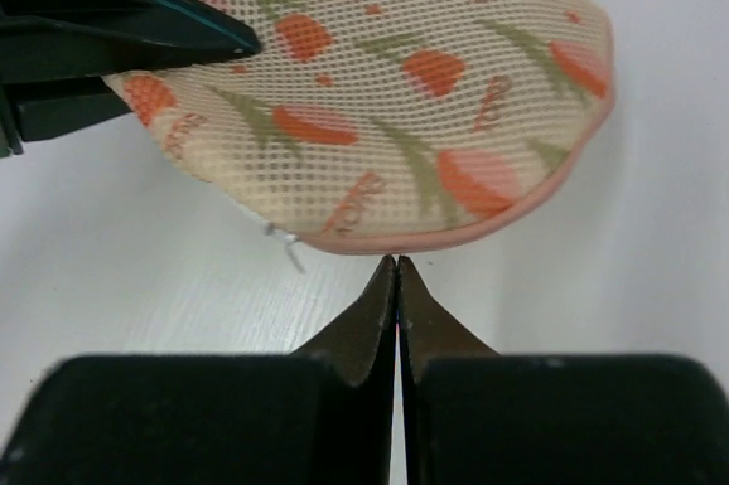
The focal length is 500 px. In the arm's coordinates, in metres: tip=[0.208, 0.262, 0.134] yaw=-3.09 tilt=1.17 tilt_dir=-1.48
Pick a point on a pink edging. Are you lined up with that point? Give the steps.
Pink edging: pixel (433, 241)
Going straight down, the gripper lands at: (418, 309)
Offset right in the image ≈ 0.011 m
Offset up in the image ≈ 0.008 m
Image right, in the arm's axes = (cos(yaw), sin(yaw)) = (cos(-3.09), sin(-3.09)) = (-0.999, -0.052)
Image up, in the arm's axes = (-sin(yaw), cos(yaw)) = (0.052, -0.999)
Move = offset right * image right + offset up * image up = 0.011 * (-0.999, -0.052) + 0.008 * (0.052, -0.999) = (-0.011, -0.009) m
Target = tip + move = (0.208, 0.262) + (-0.011, -0.009) = (0.197, 0.253) m
Distance to move = sqrt((-0.011)^2 + (-0.009)^2) = 0.014 m
Lined up (within 0.02 m)? 0.014 < 0.02, so yes
